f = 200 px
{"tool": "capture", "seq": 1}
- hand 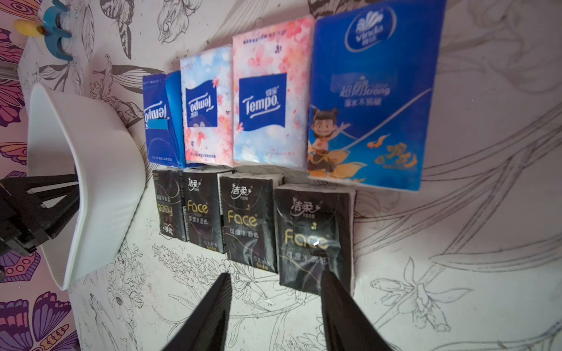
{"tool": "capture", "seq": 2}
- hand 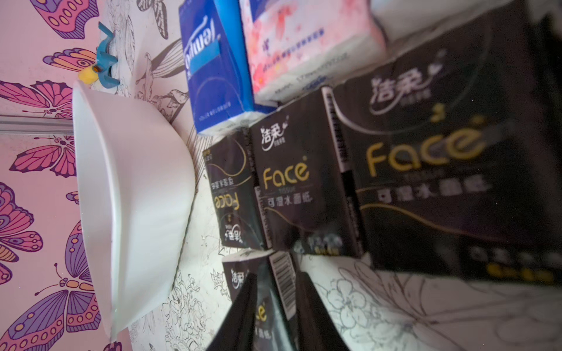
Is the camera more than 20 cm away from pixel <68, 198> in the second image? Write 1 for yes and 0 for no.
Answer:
1
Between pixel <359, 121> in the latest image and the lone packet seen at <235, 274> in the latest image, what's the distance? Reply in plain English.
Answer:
Just about 10.0 cm.
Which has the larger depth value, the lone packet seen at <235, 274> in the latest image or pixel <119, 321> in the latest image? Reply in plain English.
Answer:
Pixel <119, 321> in the latest image.
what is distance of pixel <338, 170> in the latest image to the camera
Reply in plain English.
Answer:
Around 7.3 cm.
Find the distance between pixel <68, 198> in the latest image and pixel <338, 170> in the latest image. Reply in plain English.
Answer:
Best guess: 75.6 cm.
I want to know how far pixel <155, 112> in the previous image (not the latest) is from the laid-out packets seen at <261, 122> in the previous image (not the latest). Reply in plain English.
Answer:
They're about 10.9 cm apart.
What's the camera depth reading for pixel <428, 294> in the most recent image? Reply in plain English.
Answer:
Depth: 7.8 cm.
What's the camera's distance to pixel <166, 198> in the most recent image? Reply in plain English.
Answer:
16.3 cm from the camera.
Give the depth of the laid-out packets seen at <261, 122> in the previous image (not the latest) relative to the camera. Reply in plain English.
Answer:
Roughly 11.8 cm from the viewpoint.
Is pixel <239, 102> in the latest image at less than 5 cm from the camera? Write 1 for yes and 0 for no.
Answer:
0
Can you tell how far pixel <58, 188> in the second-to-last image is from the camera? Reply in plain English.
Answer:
The camera is 26.0 cm from pixel <58, 188> in the second-to-last image.
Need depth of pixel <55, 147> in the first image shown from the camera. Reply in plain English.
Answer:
Close to 27.3 cm.
